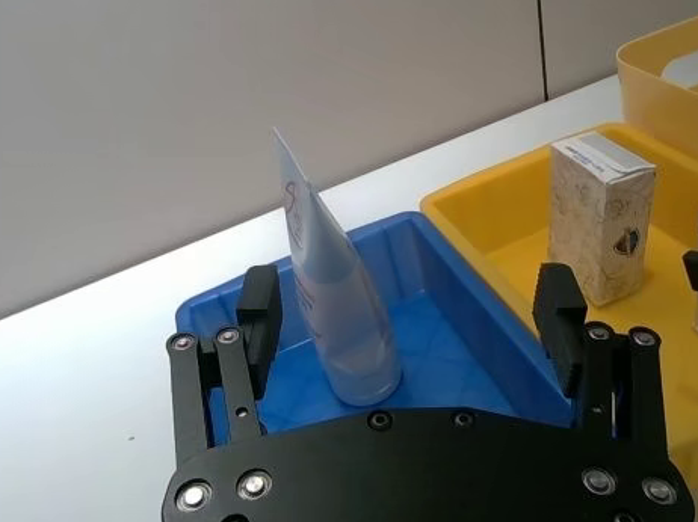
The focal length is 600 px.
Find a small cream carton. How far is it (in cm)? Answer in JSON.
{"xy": [602, 199], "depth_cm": 34.0}
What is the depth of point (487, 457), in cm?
11.0
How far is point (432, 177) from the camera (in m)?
0.573
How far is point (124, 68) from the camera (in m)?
0.448
